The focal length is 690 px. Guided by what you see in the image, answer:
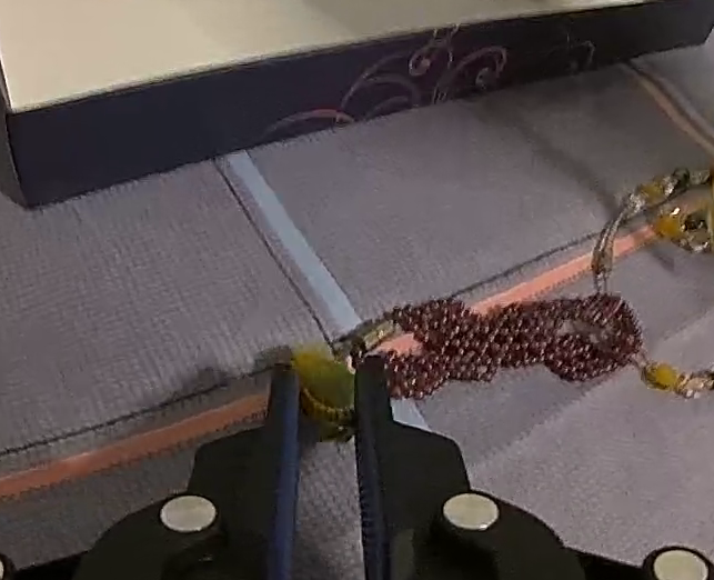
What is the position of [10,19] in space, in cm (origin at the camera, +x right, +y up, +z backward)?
(-11.6, 8.8, -19.3)

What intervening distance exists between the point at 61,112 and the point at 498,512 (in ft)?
0.39

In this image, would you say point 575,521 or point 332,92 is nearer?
point 575,521

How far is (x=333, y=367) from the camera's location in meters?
0.14

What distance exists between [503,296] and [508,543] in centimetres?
10.1

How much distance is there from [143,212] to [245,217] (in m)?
0.03

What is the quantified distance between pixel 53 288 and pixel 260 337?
0.160 feet

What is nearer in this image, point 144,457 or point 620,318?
point 144,457

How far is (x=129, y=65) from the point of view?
191 mm

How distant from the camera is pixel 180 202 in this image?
166 millimetres

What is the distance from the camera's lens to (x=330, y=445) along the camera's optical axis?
5.44 inches

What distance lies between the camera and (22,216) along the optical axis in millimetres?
153

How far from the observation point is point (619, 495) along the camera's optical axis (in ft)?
0.47

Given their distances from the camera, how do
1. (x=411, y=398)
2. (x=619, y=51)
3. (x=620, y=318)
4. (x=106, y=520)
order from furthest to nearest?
(x=619, y=51) > (x=620, y=318) > (x=411, y=398) > (x=106, y=520)

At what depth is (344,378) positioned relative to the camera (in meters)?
0.14

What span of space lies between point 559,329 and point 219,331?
8.3cm

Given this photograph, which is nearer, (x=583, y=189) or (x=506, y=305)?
(x=506, y=305)

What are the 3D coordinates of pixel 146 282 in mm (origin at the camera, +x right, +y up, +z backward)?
(-48, 1, -151)

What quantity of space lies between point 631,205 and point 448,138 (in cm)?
6.2

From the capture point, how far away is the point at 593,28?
0.22 meters

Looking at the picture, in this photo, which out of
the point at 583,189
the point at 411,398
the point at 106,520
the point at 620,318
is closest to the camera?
the point at 106,520

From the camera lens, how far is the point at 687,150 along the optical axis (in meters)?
0.22

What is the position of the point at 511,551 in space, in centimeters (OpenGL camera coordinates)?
(1.8, -3.1, -7.4)
